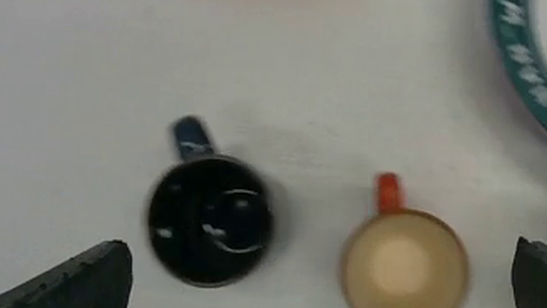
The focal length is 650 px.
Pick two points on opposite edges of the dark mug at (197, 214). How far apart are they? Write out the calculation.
Actual span ≈ 6.1 cm
Edge pixels: (159, 257), (243, 164)
Apparent span = √((243 - 159)² + (257 - 164)²) = 125 px
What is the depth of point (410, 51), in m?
0.390
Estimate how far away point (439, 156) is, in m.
0.384
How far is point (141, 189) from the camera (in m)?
0.391
